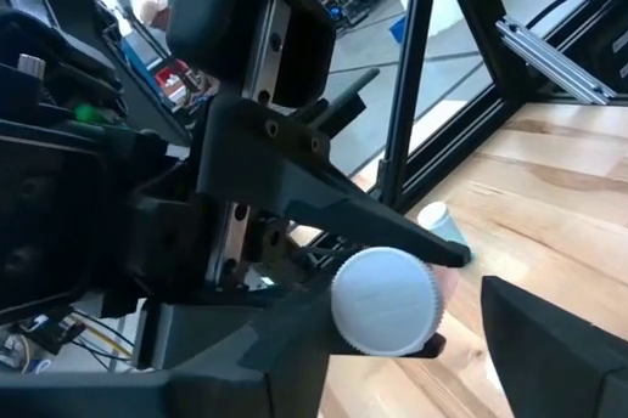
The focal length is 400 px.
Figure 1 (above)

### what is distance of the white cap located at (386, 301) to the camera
About 0.089 m.

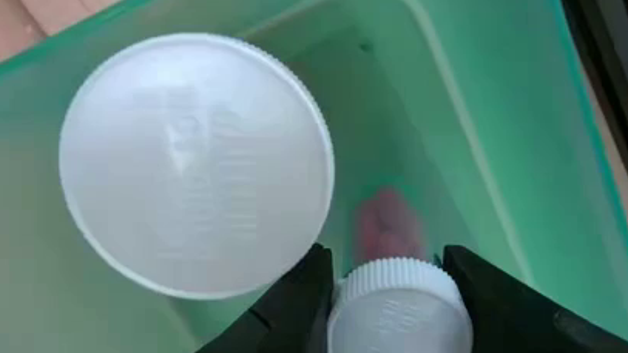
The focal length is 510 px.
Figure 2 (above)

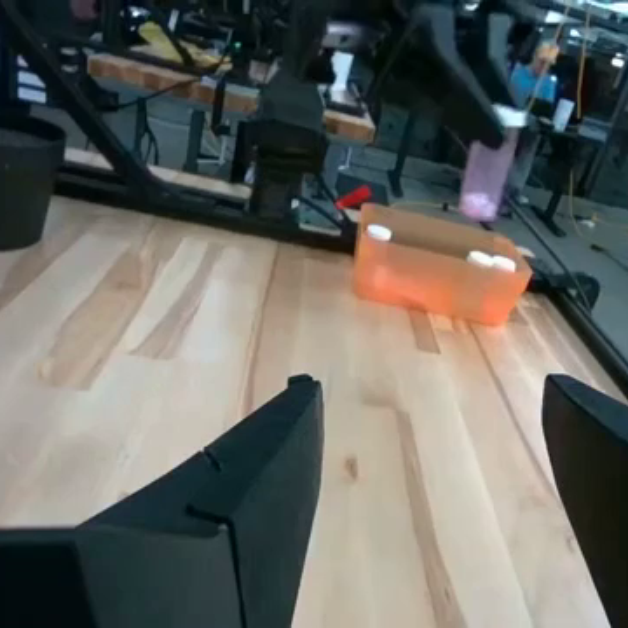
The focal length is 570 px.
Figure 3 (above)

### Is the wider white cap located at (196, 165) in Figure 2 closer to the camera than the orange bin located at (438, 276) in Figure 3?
Yes.

